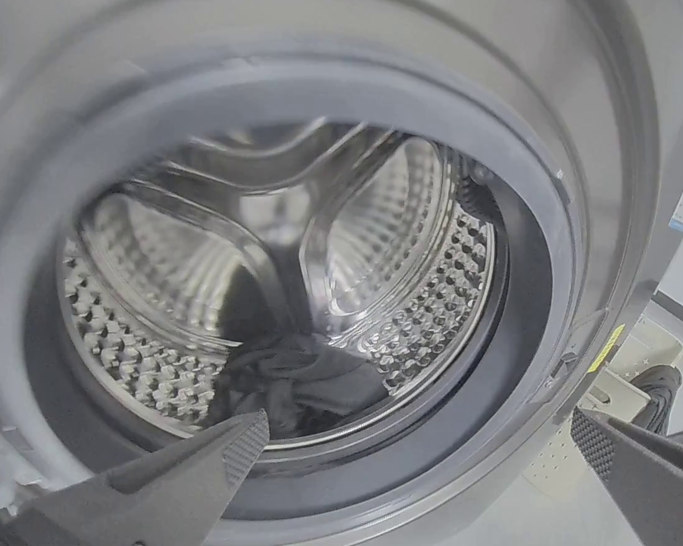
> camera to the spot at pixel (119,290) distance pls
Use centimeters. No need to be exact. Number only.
39
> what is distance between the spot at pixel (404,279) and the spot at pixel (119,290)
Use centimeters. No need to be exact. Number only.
40
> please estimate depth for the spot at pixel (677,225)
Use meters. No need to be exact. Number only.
0.17
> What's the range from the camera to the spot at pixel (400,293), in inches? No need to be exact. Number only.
20
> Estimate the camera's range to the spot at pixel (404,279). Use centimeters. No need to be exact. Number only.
51
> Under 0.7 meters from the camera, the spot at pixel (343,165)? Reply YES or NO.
YES
